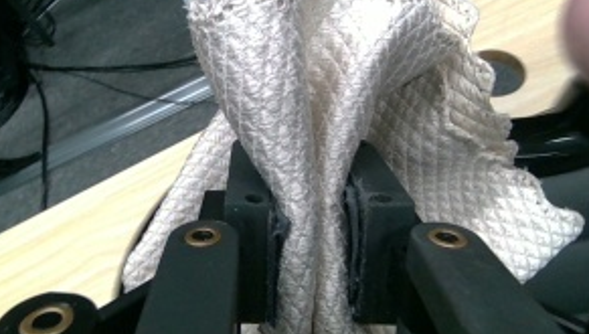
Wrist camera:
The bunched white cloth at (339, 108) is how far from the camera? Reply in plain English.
Roughly 3.6 inches from the viewpoint.

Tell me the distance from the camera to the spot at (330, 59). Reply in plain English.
I'd say 3.6 inches.

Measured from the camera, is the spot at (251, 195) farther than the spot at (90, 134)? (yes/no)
no

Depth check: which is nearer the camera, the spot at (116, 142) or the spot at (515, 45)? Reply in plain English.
I'd say the spot at (515, 45).

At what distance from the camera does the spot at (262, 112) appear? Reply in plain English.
I'd estimate 3.2 inches.

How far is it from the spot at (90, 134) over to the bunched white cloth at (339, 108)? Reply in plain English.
approx 51.3 inches

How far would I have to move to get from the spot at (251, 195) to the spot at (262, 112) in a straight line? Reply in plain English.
It's about 0.6 inches.

